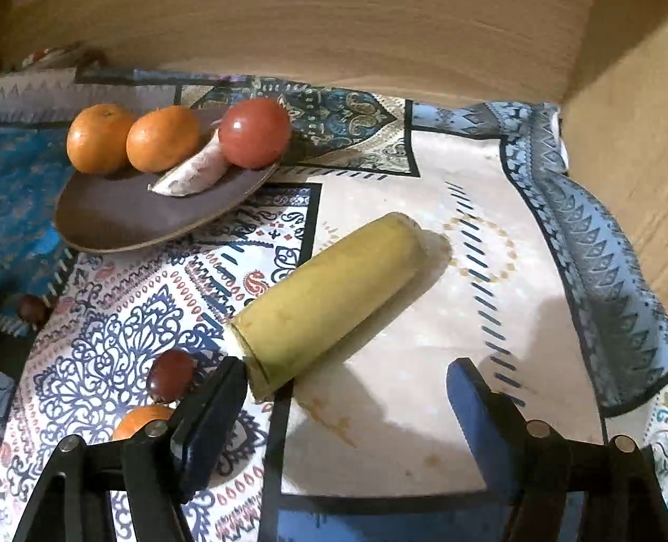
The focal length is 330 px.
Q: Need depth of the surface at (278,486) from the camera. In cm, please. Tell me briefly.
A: The range from the camera to the surface at (278,486) is 10.4 cm.
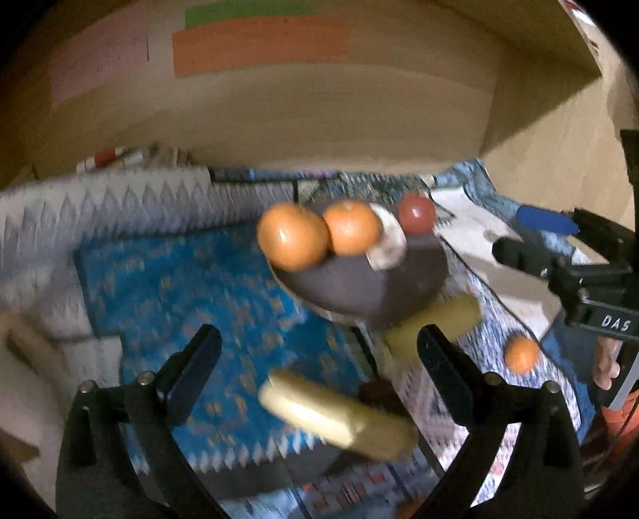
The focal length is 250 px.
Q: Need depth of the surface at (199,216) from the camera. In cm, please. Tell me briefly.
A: The range from the camera to the surface at (199,216) is 20.2 cm.
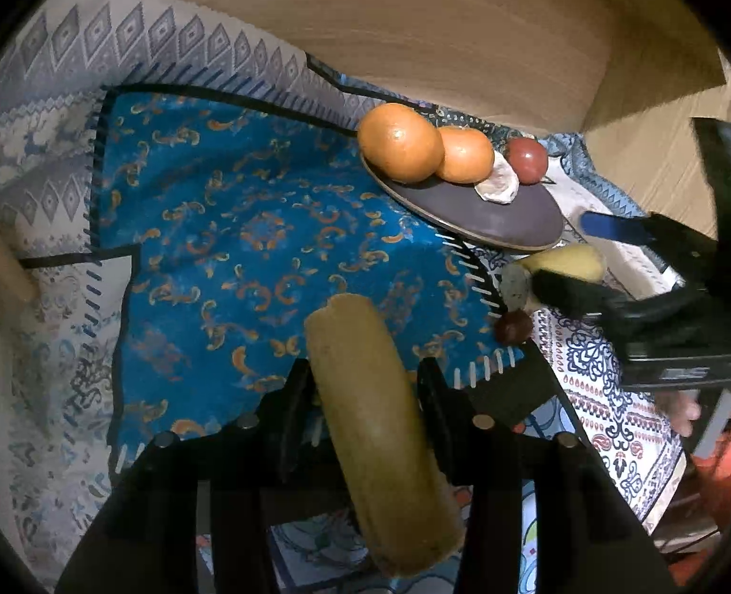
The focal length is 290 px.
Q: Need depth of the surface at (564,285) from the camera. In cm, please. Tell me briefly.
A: The range from the camera to the surface at (564,285) is 11.3 cm.
